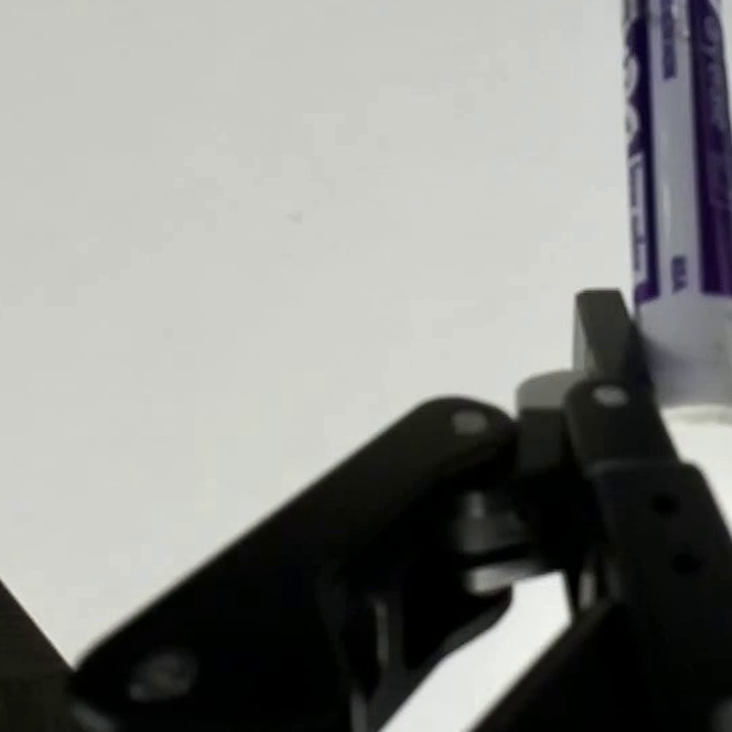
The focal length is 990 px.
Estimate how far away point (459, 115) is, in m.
0.240
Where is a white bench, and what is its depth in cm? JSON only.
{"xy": [241, 174], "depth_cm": 24.2}
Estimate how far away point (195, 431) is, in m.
0.263
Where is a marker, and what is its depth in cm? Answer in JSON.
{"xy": [680, 106], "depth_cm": 16.8}
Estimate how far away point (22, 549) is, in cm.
27.3
